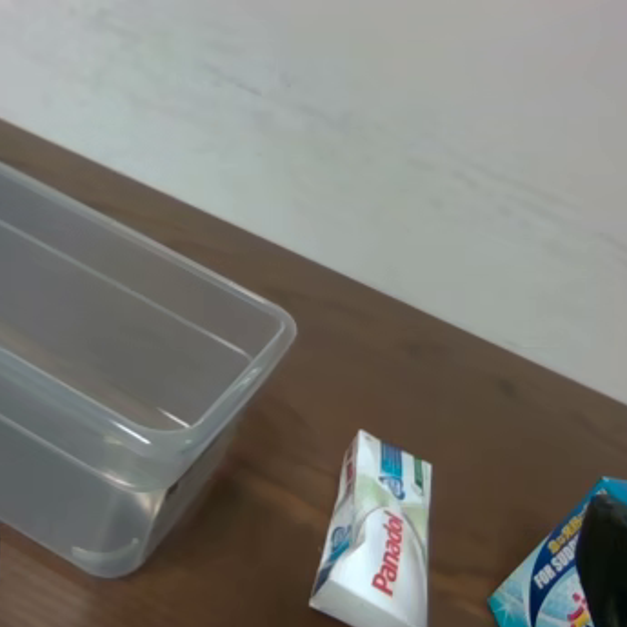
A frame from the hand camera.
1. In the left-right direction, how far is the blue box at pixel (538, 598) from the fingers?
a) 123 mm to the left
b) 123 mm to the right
b
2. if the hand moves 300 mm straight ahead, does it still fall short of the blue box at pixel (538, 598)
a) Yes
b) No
b
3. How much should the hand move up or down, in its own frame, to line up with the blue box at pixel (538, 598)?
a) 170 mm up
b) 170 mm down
b
